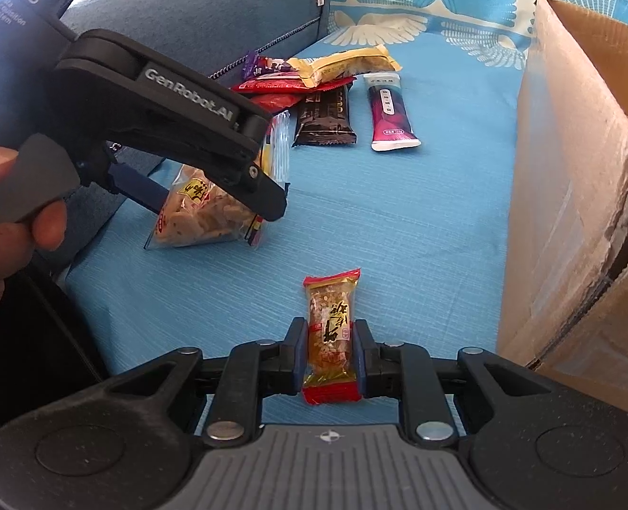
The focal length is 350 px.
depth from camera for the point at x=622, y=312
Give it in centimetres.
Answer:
6.9 cm
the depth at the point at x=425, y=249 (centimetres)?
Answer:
20.6 cm
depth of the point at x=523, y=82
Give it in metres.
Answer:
0.284 m
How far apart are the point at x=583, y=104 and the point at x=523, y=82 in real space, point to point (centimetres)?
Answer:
26.8 cm
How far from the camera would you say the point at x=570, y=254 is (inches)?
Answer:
3.4 in
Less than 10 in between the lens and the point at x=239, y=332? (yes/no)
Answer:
Yes
